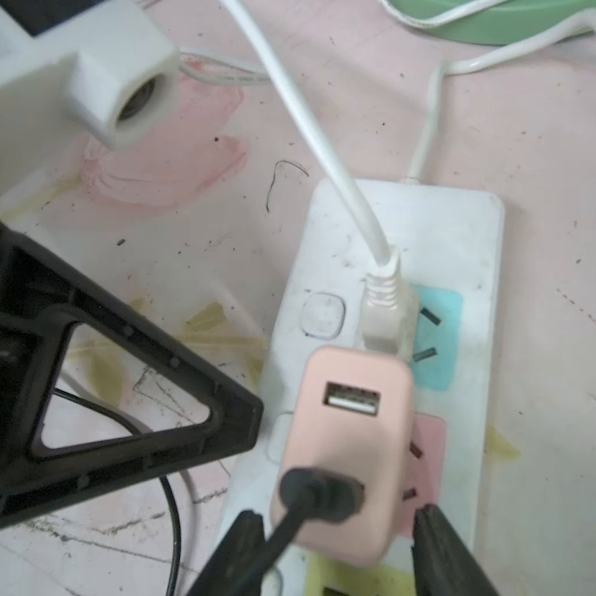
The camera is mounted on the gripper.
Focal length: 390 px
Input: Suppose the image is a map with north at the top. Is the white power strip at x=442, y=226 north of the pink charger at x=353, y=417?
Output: yes
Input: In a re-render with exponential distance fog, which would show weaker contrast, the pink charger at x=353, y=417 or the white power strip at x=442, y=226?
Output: the white power strip
